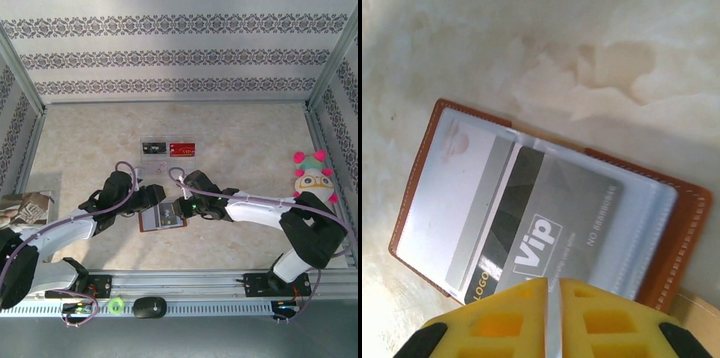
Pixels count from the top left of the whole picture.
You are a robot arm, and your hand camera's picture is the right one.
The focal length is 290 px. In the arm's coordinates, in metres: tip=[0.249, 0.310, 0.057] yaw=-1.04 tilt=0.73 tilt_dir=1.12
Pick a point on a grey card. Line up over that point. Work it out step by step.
Grey card: at (552, 231)
Going straight down, the gripper lands at: (589, 275)
Error right in the picture ≈ -0.017 m
Error up in the picture ≈ 0.018 m
Picture right, in the arm's axes = (cos(yaw), sin(yaw)) = (cos(-1.04), sin(-1.04)) = (0.506, -0.862)
Picture up, in the arm's axes = (-sin(yaw), cos(yaw)) = (0.862, 0.506)
Move = error right × picture right + error up × picture up = -0.017 × (0.506, -0.862) + 0.018 × (0.862, 0.506) = (0.007, 0.024) m
Goal = tip + move = (0.249, 0.310) + (0.007, 0.024) = (0.256, 0.334) m
Distance to move = √(0.007² + 0.024²) = 0.025 m
Lined up to begin with (within 0.02 m)? 0.025 ≥ 0.02, so no
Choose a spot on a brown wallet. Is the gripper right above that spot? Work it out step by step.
Brown wallet: at (685, 231)
Going straight down, the gripper lands at: (589, 275)
Error right in the picture ≈ 0.038 m
Error up in the picture ≈ 0.019 m
Picture right, in the arm's axes = (cos(yaw), sin(yaw)) = (cos(-1.04), sin(-1.04)) = (0.506, -0.862)
Picture up, in the arm's axes = (-sin(yaw), cos(yaw)) = (0.862, 0.506)
Move = error right × picture right + error up × picture up = 0.038 × (0.506, -0.862) + 0.019 × (0.862, 0.506) = (0.036, -0.023) m
Goal = tip + move = (0.249, 0.310) + (0.036, -0.023) = (0.285, 0.287) m
Distance to move = √(0.036² + (-0.023)²) = 0.043 m
Lined up (within 0.02 m)? 0.043 ≥ 0.02, so no
